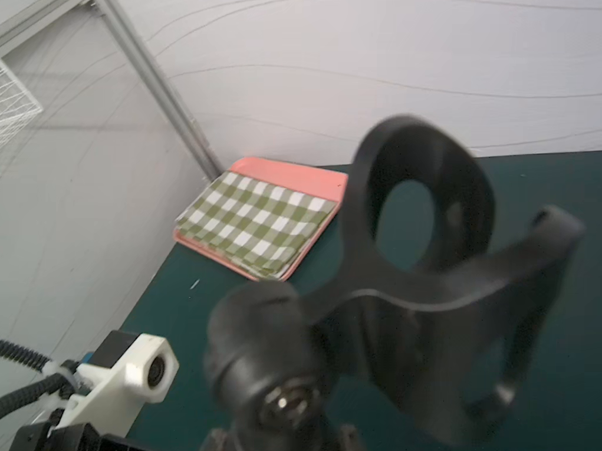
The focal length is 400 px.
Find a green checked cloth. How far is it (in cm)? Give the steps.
Pixel: (249, 219)
Endpoints: (229, 261), (272, 184)
Size in pixels = sqrt((272 - 229)^2 + (261 - 184)^2) = 88 px
Physical size: about 15.4 cm
Depth = focal length * physical size / size in pixels = 400 * 15.4 / 88 = 70.0 cm
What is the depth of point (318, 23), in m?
0.542
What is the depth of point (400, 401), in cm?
9.1
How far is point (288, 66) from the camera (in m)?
0.613
